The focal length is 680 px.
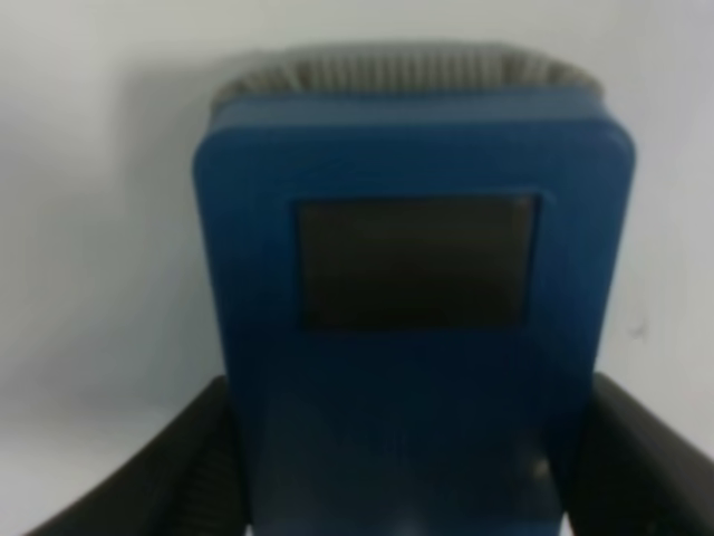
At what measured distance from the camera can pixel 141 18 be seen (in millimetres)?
102

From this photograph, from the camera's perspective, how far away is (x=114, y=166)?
0.113 meters

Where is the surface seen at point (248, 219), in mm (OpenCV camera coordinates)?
(-14, -6, 87)

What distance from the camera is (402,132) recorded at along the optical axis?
8.2 centimetres

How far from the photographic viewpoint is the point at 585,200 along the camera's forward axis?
86mm

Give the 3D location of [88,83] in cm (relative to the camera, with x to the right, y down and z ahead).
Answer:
(-4.2, -2.8, 10.7)

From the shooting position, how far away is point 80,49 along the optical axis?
0.342 ft

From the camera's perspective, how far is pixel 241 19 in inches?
4.03

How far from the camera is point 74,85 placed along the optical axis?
0.350 feet

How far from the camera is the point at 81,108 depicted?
10.8 centimetres

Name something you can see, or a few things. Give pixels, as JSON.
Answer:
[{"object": "eraser", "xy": [413, 367]}]
